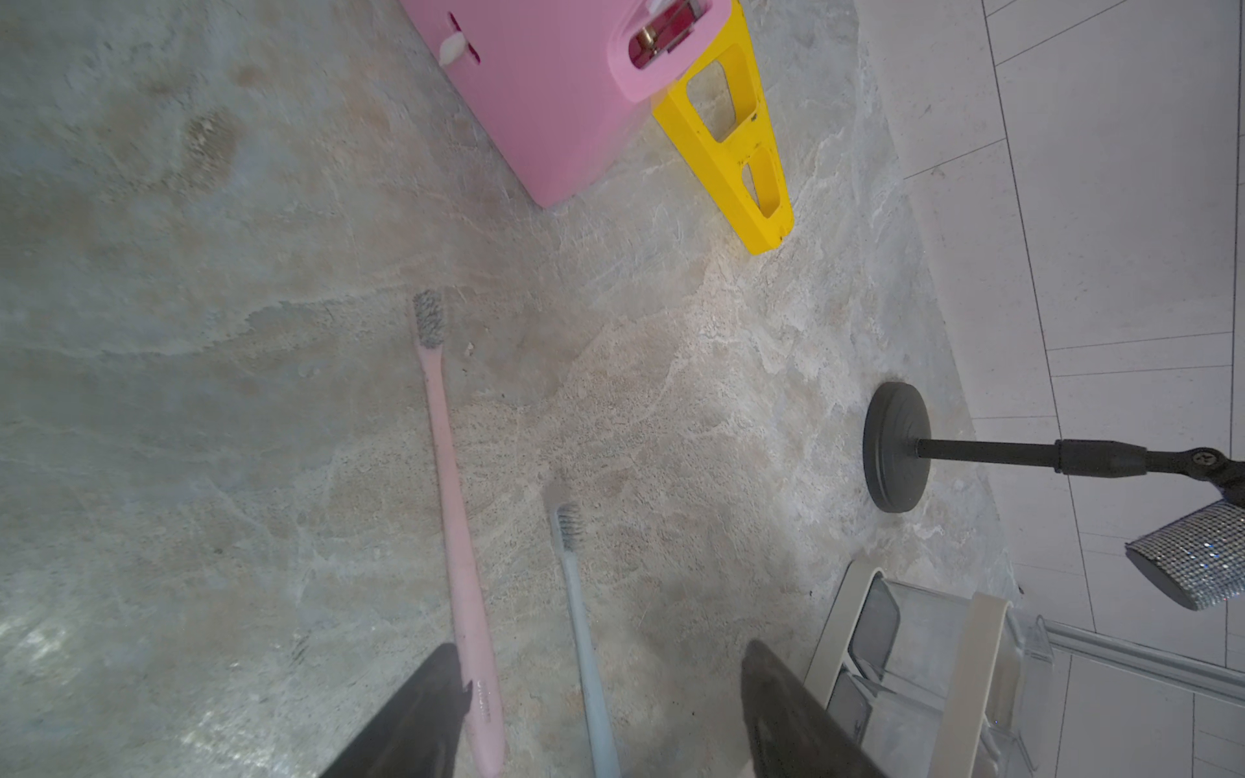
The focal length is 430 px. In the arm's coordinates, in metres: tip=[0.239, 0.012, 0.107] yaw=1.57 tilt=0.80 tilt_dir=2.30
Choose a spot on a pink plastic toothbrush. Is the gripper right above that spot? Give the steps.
Pink plastic toothbrush: at (454, 511)
Spot straight below the gripper: (459, 553)
Error right in the image ≈ -0.002 m
Error up in the image ≈ 0.016 m
Image right, in the arm's axes = (cos(yaw), sin(yaw)) = (cos(1.57), sin(1.57)) = (0.001, 1.000)
Image up, in the arm's axes = (-sin(yaw), cos(yaw)) = (-1.000, 0.001)
Move = error right × image right + error up × image up = -0.002 × (0.001, 1.000) + 0.016 × (-1.000, 0.001) = (-0.016, -0.002) m
New position = tip + move = (0.239, 0.012) + (-0.016, -0.002) = (0.223, 0.010) m
Distance to move = √((-0.016)² + (-0.002)²) = 0.016 m
Lined up (within 0.02 m)? 0.016 < 0.02, so yes
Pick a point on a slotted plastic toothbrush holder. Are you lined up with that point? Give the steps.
Slotted plastic toothbrush holder: at (969, 673)
Spot straight below the gripper: (459, 553)
Error right in the image ≈ 0.286 m
Error up in the image ≈ -0.100 m
Image right, in the arm's axes = (cos(yaw), sin(yaw)) = (cos(1.57), sin(1.57)) = (0.001, 1.000)
Image up, in the arm's axes = (-sin(yaw), cos(yaw)) = (-1.000, 0.001)
Move = error right × image right + error up × image up = 0.286 × (0.001, 1.000) + (-0.100) × (-1.000, 0.001) = (0.100, 0.286) m
New position = tip + move = (0.239, 0.012) + (0.100, 0.286) = (0.339, 0.298) m
Distance to move = √(0.100² + 0.286²) = 0.303 m
Lined up (within 0.02 m)? 0.303 ≥ 0.02, so no
